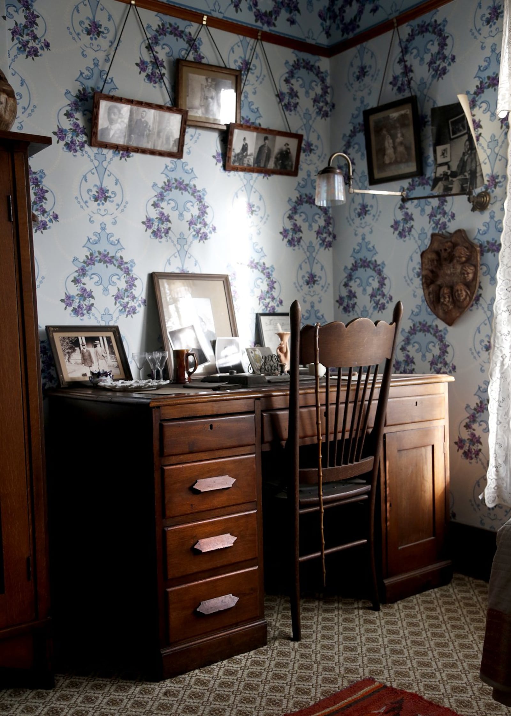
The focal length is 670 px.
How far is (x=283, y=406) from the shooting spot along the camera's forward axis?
2.39 metres

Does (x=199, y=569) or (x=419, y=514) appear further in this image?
(x=419, y=514)

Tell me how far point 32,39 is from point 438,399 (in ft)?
7.08

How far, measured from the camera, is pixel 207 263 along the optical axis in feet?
10.2

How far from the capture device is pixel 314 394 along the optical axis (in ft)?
8.03

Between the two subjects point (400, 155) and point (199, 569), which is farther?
point (400, 155)

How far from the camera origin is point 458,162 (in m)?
2.95

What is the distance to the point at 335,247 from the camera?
3.60m

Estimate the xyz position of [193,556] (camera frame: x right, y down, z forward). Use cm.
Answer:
(-20, 63, 213)

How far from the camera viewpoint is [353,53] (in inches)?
135

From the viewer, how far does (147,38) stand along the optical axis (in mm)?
2877

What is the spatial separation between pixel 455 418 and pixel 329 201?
1.13 meters

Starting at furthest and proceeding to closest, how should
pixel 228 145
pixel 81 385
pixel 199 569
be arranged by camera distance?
pixel 228 145 → pixel 81 385 → pixel 199 569

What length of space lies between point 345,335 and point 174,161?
1.25 m

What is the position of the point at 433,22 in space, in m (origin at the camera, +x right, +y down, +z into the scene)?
(0.80, -1.51, 3.04)

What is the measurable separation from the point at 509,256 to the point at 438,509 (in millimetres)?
1076

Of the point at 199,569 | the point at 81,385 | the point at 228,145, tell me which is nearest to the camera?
the point at 199,569

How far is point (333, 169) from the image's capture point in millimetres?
2771

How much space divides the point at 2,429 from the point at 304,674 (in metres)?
1.20

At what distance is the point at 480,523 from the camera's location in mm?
2939

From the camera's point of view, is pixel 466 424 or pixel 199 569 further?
pixel 466 424

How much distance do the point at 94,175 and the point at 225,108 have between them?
738 mm

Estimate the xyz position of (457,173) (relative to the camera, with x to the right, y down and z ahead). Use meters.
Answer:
(0.89, -0.81, 2.96)
